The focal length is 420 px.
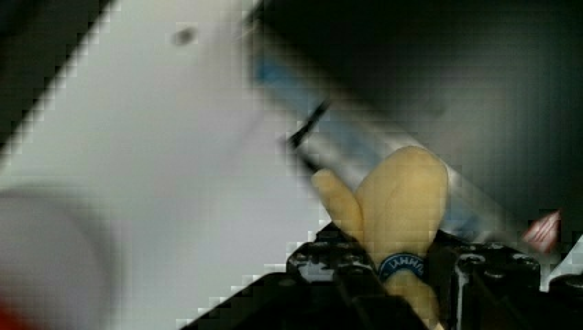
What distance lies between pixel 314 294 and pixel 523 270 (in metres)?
0.06

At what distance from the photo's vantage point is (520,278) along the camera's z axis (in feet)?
0.37

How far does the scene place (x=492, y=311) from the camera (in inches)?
4.24

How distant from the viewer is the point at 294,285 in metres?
0.10

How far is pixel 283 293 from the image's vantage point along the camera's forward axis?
100 millimetres

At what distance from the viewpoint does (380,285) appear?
0.346ft

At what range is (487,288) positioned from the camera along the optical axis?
112 millimetres

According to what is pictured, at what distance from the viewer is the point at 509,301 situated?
3.92 inches

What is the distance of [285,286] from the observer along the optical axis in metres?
0.10

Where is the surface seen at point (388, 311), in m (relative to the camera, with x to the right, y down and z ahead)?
(0.018, 0.030, 0.085)

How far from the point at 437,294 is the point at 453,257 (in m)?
0.02

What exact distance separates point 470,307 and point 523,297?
25 millimetres

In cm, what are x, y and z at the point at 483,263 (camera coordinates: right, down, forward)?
(5.4, 3.0, 12.4)

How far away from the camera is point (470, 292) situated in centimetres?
12.1

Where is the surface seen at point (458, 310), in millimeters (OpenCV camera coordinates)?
(48, 45, 128)
